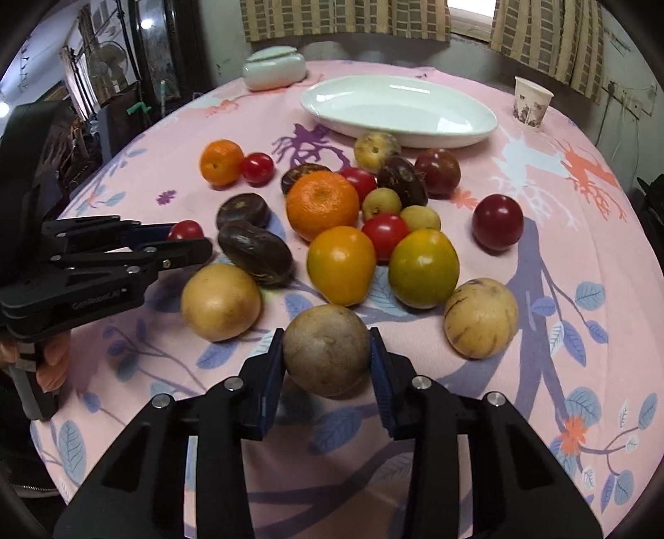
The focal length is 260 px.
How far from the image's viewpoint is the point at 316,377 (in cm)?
9.5

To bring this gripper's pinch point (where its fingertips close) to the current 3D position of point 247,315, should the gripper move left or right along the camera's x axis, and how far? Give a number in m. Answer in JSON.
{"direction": "left", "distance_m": 0.043}

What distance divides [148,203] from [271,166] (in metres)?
0.154

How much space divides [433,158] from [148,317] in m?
0.242

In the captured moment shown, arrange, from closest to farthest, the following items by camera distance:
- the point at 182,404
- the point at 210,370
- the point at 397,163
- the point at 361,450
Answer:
the point at 182,404, the point at 361,450, the point at 210,370, the point at 397,163

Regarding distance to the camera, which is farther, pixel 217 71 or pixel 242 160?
pixel 217 71

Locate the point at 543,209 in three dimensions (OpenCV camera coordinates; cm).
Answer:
(20.4, -5.8, 17.3)

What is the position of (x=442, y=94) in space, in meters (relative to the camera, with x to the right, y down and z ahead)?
(0.178, -0.276, 0.301)

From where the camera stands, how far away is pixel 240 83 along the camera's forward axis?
486 millimetres

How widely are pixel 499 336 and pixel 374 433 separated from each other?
0.075 metres

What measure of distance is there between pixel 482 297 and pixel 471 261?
0.057 meters

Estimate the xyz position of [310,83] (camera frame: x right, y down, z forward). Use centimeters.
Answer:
(-3.6, -37.7, 41.1)

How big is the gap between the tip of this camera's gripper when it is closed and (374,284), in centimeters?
4.4

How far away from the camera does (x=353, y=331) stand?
0.101 metres

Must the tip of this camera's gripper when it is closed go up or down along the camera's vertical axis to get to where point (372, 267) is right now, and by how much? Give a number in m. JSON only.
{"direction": "up", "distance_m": 0.038}

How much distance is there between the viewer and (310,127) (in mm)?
275

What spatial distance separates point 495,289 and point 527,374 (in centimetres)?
6.1

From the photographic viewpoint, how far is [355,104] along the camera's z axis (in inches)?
12.14

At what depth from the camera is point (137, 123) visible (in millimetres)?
1151

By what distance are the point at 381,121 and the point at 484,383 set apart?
28.9 centimetres

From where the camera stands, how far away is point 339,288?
127mm

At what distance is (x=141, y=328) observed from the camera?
0.140m

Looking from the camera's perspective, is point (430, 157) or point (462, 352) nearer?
point (462, 352)

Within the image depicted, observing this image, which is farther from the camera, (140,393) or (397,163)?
(397,163)

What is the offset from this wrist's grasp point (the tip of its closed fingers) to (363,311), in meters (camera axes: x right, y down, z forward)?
(0.018, -0.014, 0.011)

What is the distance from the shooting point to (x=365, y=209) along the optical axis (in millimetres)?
166

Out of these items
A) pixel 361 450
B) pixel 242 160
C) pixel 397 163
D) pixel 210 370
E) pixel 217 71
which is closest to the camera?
pixel 361 450
